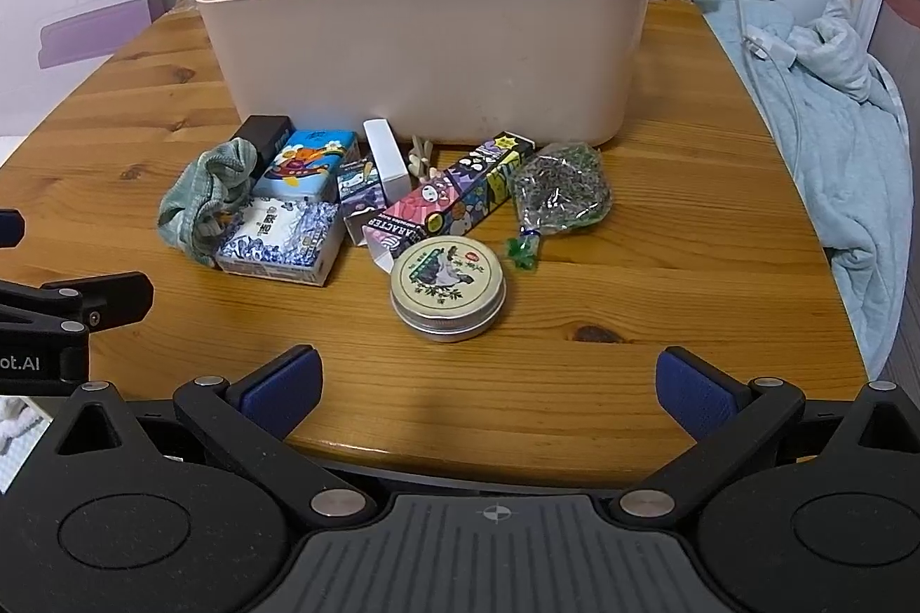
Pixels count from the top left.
Question: Comparing the beige plastic bin at (467,29) with the round tin at (448,282), is it an error to call the beige plastic bin at (467,29) the smaller one?
a. yes b. no
Answer: a

Question: Is this statement false or true: the beige plastic bin at (467,29) is larger than the round tin at (448,282) in real life?
a. false b. true
Answer: b

